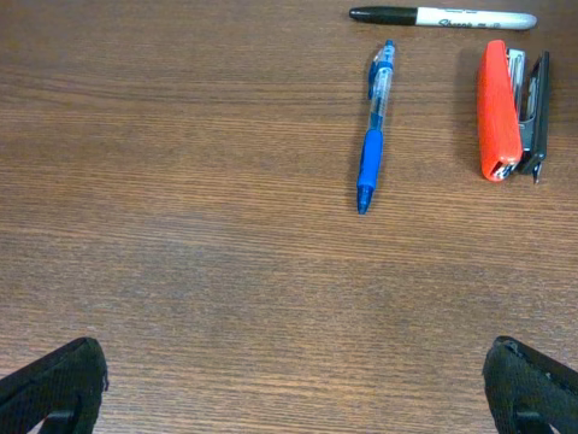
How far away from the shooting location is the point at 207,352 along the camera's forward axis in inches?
7.80

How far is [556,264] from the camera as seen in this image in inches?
8.02

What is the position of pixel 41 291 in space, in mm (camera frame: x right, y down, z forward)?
(-139, 42, 221)

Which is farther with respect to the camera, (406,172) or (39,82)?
(39,82)

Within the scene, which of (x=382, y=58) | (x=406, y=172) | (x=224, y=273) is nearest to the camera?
(x=224, y=273)

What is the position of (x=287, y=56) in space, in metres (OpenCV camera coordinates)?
(-0.001, -0.121, 0.293)

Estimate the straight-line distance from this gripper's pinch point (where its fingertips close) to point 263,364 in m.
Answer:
0.106

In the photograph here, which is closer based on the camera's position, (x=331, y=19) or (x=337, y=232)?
(x=337, y=232)

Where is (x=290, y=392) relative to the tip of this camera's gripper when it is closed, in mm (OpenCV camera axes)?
(-1, 50, 91)

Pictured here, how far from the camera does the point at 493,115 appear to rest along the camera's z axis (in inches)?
8.99

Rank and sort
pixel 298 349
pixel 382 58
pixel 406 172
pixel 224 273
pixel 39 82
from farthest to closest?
1. pixel 39 82
2. pixel 382 58
3. pixel 406 172
4. pixel 224 273
5. pixel 298 349

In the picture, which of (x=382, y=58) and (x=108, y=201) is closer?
(x=108, y=201)

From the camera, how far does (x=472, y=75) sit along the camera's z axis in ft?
0.885

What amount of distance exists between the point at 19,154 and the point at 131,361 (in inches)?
6.67

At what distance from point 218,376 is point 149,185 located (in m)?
0.125

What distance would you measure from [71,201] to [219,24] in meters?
0.180

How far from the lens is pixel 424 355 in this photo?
18.9cm

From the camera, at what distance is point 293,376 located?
0.190 meters

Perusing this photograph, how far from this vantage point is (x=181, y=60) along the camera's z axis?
30.0 cm

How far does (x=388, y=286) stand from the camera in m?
0.206

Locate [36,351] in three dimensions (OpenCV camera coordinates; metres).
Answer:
(-0.132, 0.070, 0.205)

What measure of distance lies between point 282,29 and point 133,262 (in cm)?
20.9

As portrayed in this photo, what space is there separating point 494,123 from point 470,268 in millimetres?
88

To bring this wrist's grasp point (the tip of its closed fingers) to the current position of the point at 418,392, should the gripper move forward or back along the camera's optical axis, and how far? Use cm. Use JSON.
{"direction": "forward", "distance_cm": 8.6}

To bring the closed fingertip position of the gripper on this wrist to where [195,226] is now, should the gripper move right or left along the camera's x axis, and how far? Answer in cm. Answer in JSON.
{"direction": "left", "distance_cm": 5.7}

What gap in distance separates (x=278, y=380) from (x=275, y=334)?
0.022 m

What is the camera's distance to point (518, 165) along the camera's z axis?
0.751 feet
